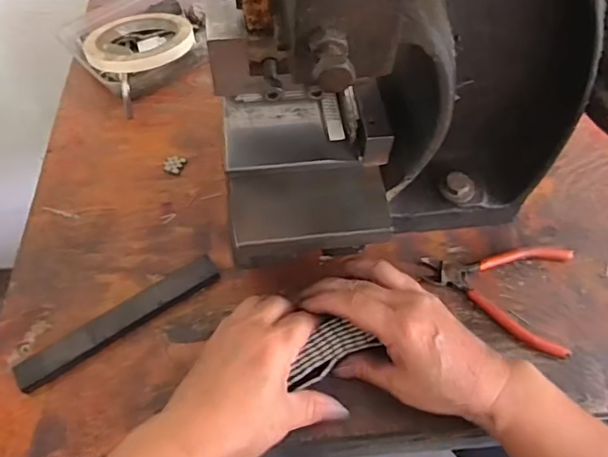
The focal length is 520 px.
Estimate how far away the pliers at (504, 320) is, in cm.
42.4
